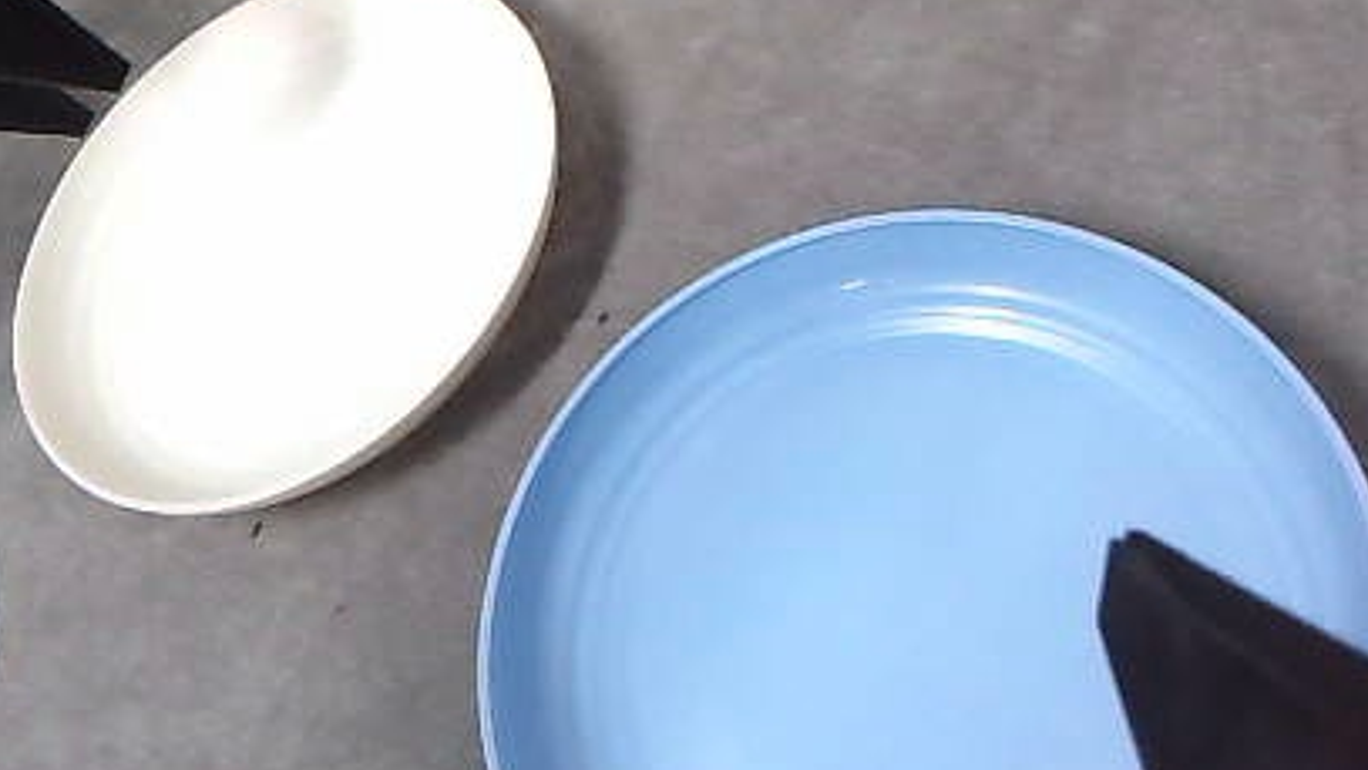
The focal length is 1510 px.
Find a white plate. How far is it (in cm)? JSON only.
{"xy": [290, 240], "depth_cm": 49.7}
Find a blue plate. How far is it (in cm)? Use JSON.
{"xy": [811, 764], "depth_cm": 34.0}
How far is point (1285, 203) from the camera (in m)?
0.36
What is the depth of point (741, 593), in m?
0.36
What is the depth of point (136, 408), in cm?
48.1
